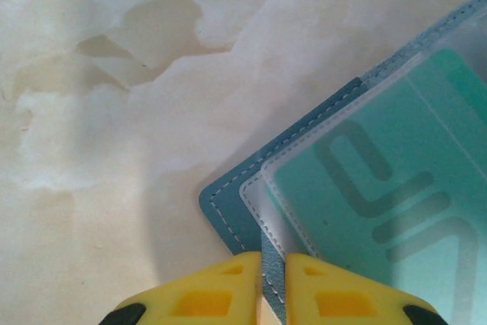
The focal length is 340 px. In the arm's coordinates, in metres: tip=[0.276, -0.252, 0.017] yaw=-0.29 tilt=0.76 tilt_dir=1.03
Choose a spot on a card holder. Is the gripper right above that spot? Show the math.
Card holder: pixel (228, 205)
Going straight down, the gripper lands at: (273, 269)
Gap right in the image ≈ -0.013 m
Gap up in the image ≈ 0.017 m
Image right, in the arm's axes = (cos(yaw), sin(yaw)) = (cos(-0.29), sin(-0.29)) = (0.958, -0.286)
Image up, in the arm's axes = (-sin(yaw), cos(yaw)) = (0.286, 0.958)
Move = gap right × image right + gap up × image up = -0.013 × (0.958, -0.286) + 0.017 × (0.286, 0.958) = (-0.008, 0.020) m
Target = tip + move = (0.276, -0.252) + (-0.008, 0.020) = (0.268, -0.232) m
Distance to move = √((-0.008)² + 0.020²) = 0.022 m
Lined up (within 0.02 m)? 0.022 ≥ 0.02, so no
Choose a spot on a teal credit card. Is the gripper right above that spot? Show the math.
Teal credit card: pixel (407, 195)
Going straight down, the gripper lands at: (273, 269)
Gap right in the image ≈ 0.048 m
Gap up in the image ≈ 0.023 m
Image right, in the arm's axes = (cos(yaw), sin(yaw)) = (cos(-0.29), sin(-0.29)) = (0.958, -0.286)
Image up, in the arm's axes = (-sin(yaw), cos(yaw)) = (0.286, 0.958)
Move = gap right × image right + gap up × image up = 0.048 × (0.958, -0.286) + 0.023 × (0.286, 0.958) = (0.053, 0.008) m
Target = tip + move = (0.276, -0.252) + (0.053, 0.008) = (0.329, -0.244) m
Distance to move = √(0.053² + 0.008²) = 0.054 m
Lined up (within 0.02 m)? 0.054 ≥ 0.02, so no
